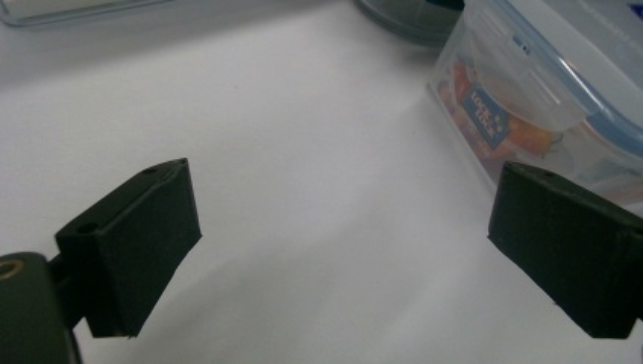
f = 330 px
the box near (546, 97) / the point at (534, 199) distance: 8 cm
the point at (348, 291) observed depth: 13 cm
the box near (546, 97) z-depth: 14 cm
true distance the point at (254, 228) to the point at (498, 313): 11 cm
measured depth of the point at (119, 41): 18 cm
